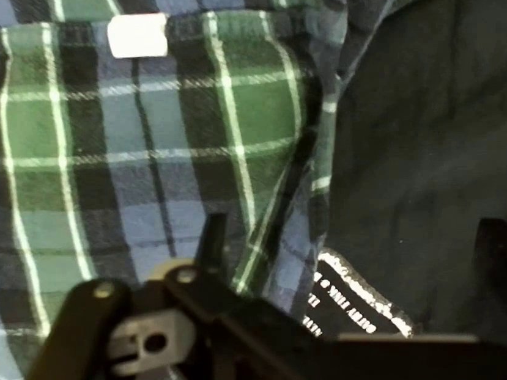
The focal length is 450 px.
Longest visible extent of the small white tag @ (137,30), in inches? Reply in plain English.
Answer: I'd put the small white tag @ (137,30) at 1.0 inches.
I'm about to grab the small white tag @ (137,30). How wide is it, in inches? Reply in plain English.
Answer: About 0.7 inches.
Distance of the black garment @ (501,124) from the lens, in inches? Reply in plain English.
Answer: I'd say 8.5 inches.
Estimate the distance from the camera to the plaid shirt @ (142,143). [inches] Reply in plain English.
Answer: Estimated at 7.8 inches.
